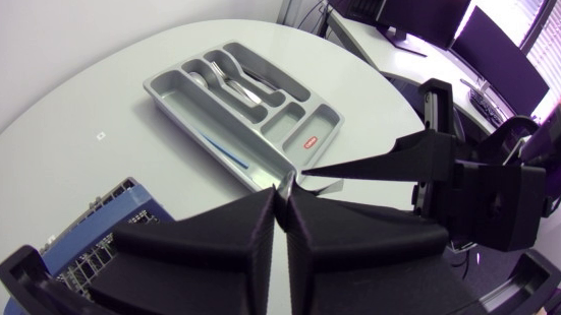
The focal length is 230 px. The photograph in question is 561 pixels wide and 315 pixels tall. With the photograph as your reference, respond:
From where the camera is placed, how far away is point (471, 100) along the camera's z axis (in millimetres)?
1011

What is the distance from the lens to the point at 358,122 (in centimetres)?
57.6

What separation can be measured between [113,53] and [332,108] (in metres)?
0.65

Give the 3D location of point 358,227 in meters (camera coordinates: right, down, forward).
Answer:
(0.019, 0.017, 0.052)

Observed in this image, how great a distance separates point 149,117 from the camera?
16.33 inches

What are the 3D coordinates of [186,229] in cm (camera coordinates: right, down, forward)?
(-2.1, 1.7, 4.9)

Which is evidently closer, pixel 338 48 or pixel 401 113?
pixel 401 113

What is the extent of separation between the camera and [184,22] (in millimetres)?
664

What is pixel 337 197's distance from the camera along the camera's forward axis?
43.4 cm

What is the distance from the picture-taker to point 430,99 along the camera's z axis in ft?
0.43

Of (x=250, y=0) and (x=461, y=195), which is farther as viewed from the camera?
(x=250, y=0)

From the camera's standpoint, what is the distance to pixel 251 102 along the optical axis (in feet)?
1.56

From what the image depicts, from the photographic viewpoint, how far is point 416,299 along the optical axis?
31 millimetres

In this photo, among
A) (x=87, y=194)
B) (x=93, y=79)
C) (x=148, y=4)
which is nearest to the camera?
(x=87, y=194)

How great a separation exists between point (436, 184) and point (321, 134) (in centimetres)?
39.5

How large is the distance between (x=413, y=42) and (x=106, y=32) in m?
1.65

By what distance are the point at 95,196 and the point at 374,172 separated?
0.41 meters

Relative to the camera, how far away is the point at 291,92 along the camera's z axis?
0.55 m

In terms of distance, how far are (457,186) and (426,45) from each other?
1.77 m

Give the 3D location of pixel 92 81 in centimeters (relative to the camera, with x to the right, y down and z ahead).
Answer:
(-47.8, -17.4, 41.4)

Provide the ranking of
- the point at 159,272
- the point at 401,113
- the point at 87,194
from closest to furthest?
the point at 159,272 < the point at 87,194 < the point at 401,113

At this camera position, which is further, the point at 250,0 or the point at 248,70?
the point at 250,0

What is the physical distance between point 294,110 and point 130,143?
348mm
